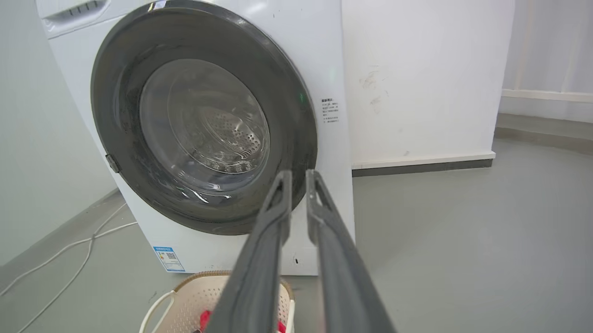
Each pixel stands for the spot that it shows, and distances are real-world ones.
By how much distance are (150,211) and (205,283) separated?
246 mm

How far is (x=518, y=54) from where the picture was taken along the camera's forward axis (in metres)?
1.152

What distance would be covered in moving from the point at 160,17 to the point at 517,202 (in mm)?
1177

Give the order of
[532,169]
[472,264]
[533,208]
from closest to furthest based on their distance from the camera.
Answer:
1. [472,264]
2. [533,208]
3. [532,169]

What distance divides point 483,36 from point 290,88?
901mm

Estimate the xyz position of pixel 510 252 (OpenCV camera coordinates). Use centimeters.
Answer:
(62.4, 25.8, 63.7)

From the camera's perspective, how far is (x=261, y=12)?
0.379m

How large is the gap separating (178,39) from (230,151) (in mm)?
257

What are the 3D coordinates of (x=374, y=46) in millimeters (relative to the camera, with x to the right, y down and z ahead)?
(312, -461, 892)

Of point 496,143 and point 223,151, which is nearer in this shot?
point 223,151

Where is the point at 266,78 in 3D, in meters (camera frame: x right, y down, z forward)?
(-0.047, -0.143, 0.386)

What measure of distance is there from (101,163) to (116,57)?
1.141 metres

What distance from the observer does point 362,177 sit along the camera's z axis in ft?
3.728

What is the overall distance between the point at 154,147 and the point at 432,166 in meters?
1.111

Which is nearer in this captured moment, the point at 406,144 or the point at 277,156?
the point at 277,156

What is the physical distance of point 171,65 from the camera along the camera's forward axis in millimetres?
441

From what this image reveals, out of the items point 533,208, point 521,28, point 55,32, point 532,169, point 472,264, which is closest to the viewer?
point 55,32

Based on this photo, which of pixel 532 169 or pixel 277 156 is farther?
pixel 532 169

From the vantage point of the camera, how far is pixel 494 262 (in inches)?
24.56

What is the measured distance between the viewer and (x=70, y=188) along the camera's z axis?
1.101 metres

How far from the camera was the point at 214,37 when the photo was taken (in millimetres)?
371

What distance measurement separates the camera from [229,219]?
1.770 feet

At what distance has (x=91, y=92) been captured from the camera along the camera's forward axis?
0.457 meters
